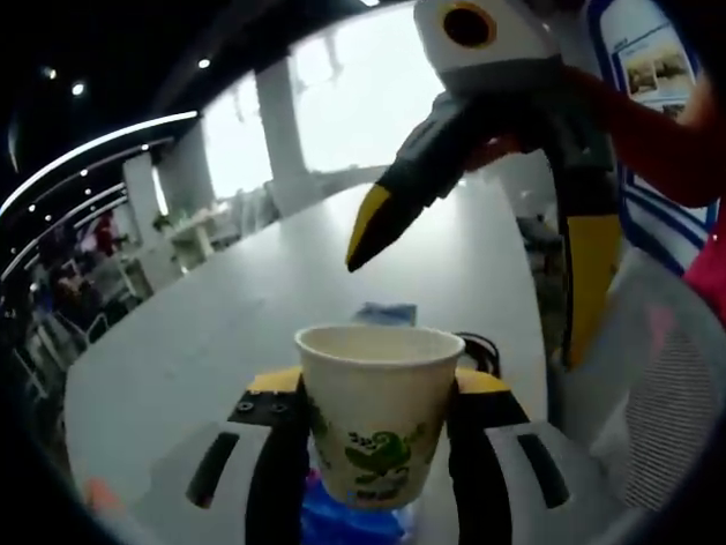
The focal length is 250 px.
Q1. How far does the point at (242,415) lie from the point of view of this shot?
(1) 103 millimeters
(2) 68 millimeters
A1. (2) 68 millimeters

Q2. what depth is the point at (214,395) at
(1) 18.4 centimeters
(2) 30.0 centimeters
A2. (2) 30.0 centimeters

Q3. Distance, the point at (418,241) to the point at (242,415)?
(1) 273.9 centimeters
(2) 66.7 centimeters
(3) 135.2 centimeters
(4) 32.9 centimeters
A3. (2) 66.7 centimeters

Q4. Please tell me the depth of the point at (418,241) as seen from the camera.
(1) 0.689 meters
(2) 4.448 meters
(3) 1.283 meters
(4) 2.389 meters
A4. (1) 0.689 meters

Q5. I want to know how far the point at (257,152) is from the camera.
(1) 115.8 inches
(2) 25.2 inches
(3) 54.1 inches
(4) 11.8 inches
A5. (1) 115.8 inches

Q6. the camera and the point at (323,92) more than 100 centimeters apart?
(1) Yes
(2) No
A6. (1) Yes

